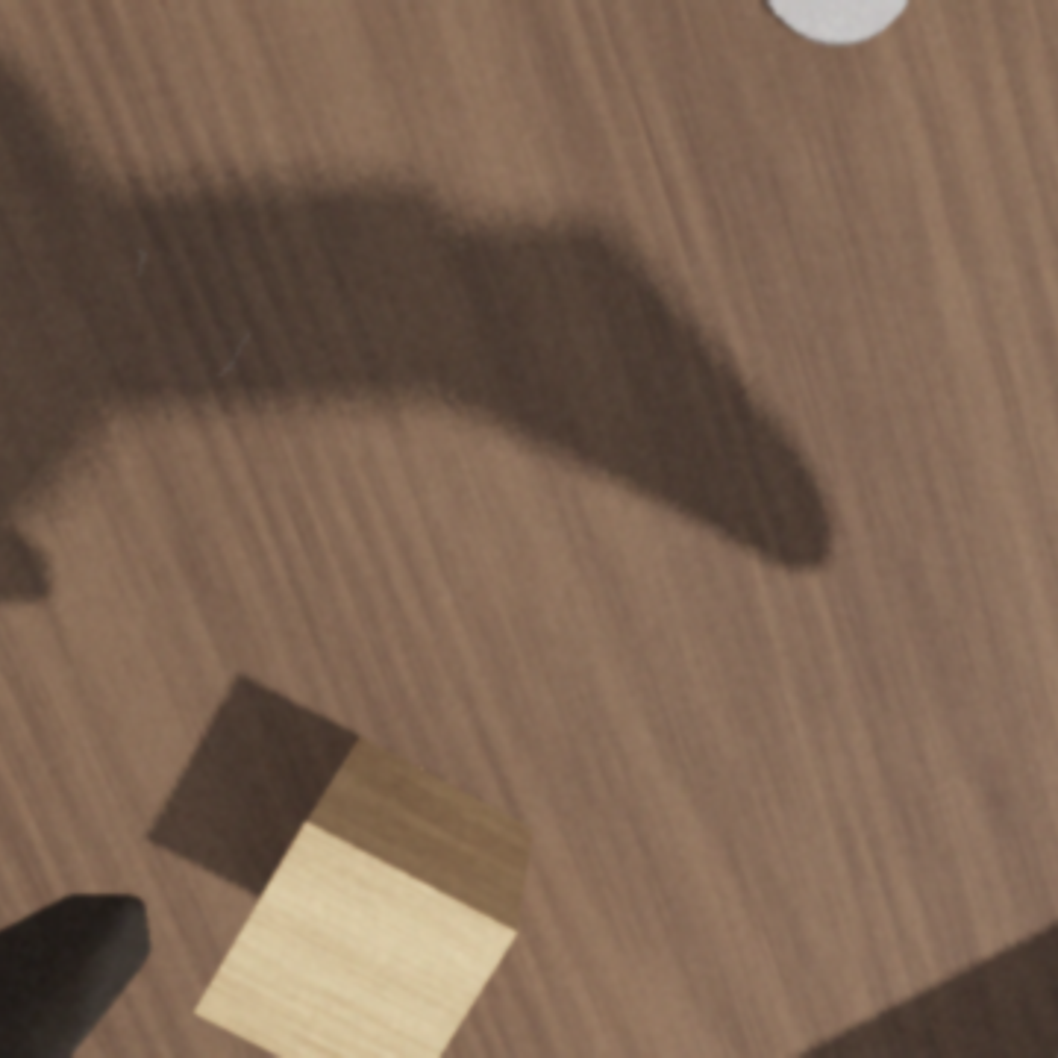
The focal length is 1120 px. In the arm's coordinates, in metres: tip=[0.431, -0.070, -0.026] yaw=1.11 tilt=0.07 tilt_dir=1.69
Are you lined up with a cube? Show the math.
Cube: pixel (377, 918)
Spot straight below the gripper: (664, 704)
Gap right in the image ~ -0.032 m
Gap up in the image ~ -0.015 m
Image right, in the arm's axes = (cos(yaw), sin(yaw)) = (cos(1.11), sin(1.11)) = (0.445, 0.896)
Image up, in the arm's axes = (-sin(yaw), cos(yaw)) = (-0.896, 0.445)
Move = gap right * image right + gap up * image up = -0.032 * (0.445, 0.896) + (-0.015) * (-0.896, 0.445) = (-0.001, -0.035) m
Goal = tip + move = (0.431, -0.070) + (-0.001, -0.035) = (0.430, -0.105) m
Length of the move = sqrt((-0.001)**2 + (-0.035)**2) = 0.035 m
Lined up (within 0.02 m)? 0.035 >= 0.02, so no
